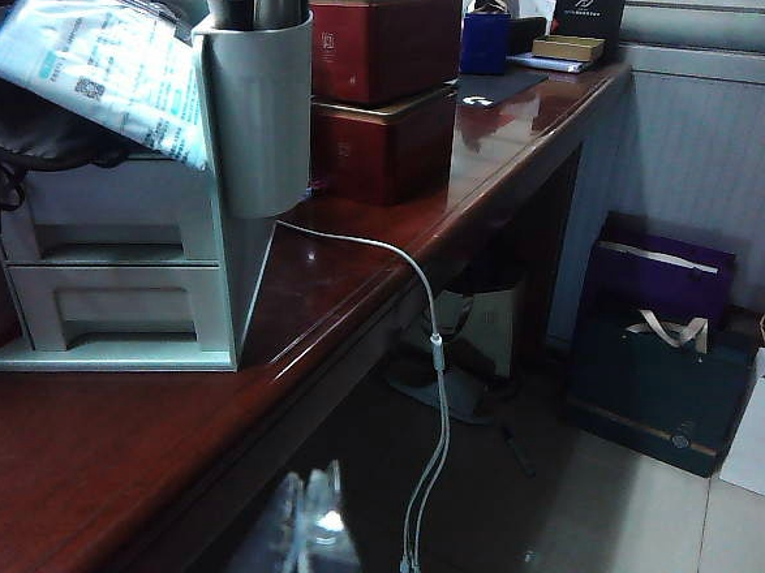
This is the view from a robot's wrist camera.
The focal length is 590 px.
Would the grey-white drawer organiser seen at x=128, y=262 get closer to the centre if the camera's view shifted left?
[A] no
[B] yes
B

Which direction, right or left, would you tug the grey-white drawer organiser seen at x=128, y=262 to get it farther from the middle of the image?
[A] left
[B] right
A

